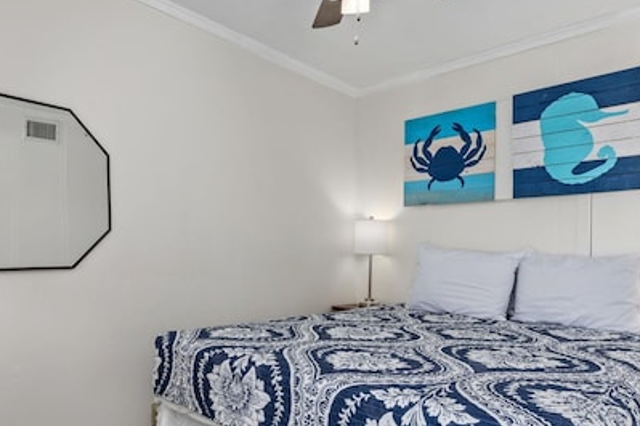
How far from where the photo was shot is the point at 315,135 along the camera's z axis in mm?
3813

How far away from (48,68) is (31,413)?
1.58m

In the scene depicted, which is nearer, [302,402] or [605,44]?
[302,402]

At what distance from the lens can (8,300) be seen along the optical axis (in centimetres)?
194

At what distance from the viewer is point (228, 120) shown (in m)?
3.08

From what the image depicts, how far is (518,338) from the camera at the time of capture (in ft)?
7.63

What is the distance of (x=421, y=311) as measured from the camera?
3.16 metres

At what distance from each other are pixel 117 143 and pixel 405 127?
7.48 feet

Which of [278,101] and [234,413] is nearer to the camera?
[234,413]

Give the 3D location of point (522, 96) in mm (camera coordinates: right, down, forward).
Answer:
(1279, -732, 3412)

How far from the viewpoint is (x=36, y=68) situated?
6.99 feet

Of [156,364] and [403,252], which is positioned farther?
[403,252]

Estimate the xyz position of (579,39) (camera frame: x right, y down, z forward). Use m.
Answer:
(1.54, -1.03, 3.27)

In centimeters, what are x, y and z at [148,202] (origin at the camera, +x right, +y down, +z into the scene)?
(-93, -5, 255)

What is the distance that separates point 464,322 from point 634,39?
74.4 inches

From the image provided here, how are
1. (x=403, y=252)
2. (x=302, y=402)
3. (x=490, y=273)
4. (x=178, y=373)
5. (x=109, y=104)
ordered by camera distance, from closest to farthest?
(x=302, y=402)
(x=178, y=373)
(x=109, y=104)
(x=490, y=273)
(x=403, y=252)

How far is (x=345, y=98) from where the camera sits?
13.6ft

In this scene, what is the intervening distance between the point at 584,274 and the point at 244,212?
77.4 inches

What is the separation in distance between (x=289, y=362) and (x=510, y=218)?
227 centimetres

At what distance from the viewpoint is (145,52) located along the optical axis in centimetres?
261

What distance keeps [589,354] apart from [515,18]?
6.55 feet

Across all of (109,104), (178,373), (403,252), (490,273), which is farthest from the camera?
(403,252)

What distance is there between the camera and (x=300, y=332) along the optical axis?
2.22 meters
